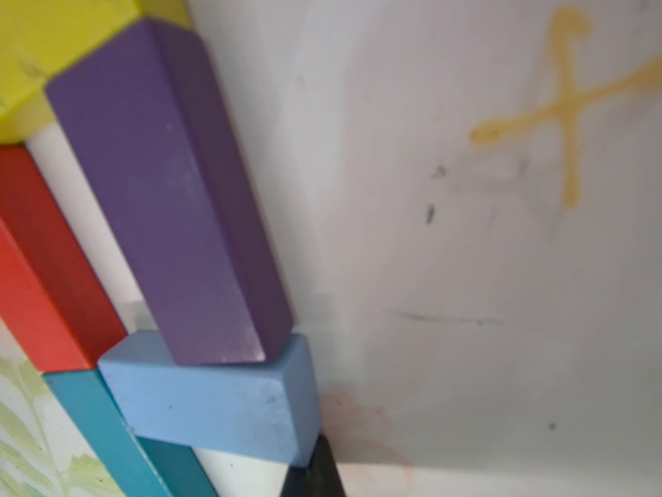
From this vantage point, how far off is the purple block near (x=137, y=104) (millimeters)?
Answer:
52
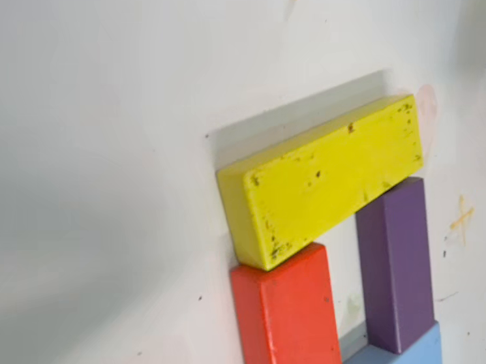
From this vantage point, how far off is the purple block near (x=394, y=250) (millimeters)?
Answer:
167
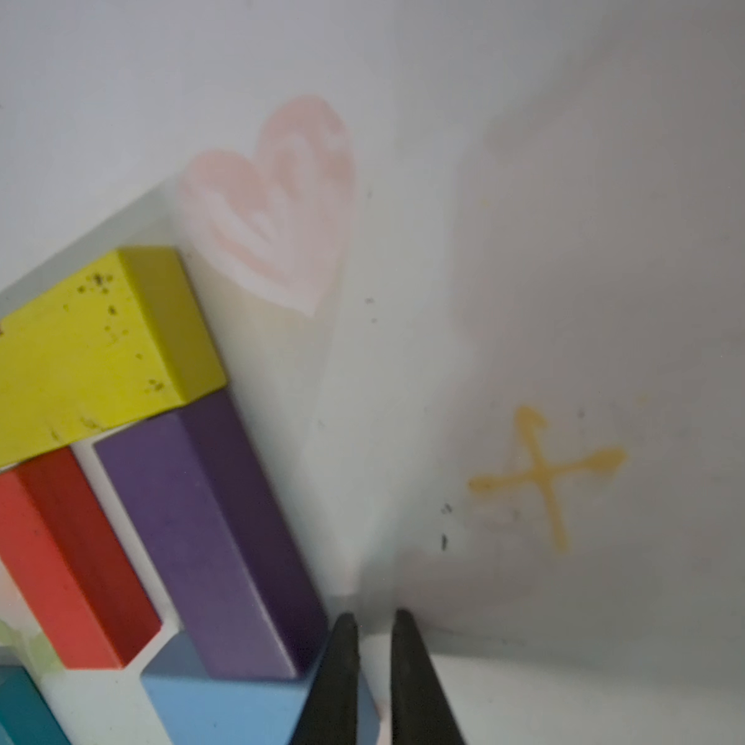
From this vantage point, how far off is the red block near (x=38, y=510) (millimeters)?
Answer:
110
